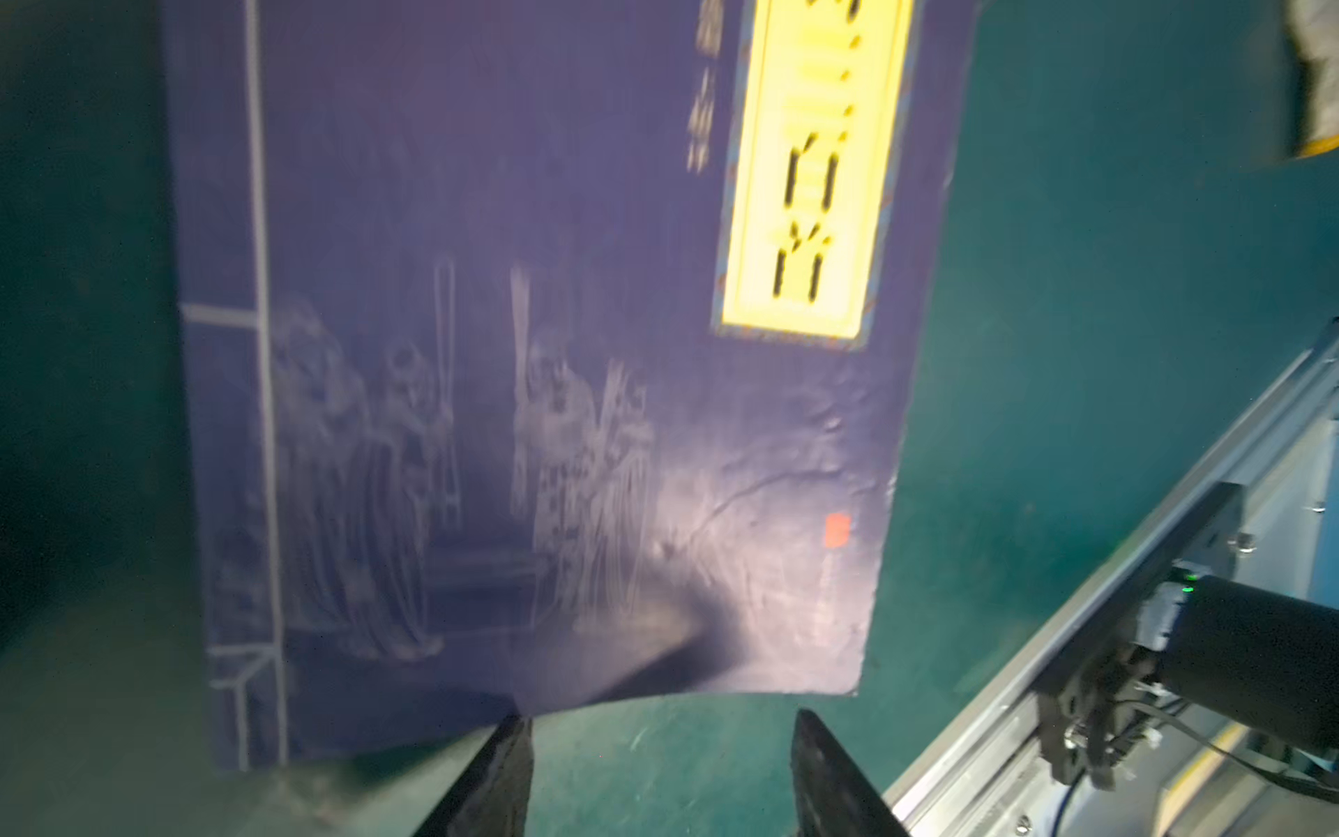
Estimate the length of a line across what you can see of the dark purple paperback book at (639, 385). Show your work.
Real span ≈ 12.5 cm
Edge pixels: (186, 385), (912, 385)
Span in the image = 912 − 186 = 726 px
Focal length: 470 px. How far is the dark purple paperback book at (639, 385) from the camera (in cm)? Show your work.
Distance from the camera = focal length × real span / span in the image = 470 × 12.5 / 726 = 8.1 cm
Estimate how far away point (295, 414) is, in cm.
6.9
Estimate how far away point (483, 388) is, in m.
0.079
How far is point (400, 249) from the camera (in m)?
0.071
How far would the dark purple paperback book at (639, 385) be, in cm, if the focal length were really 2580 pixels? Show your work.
Distance from the camera = focal length × real span / span in the image = 2580 × 12.5 / 726 = 44.4 cm
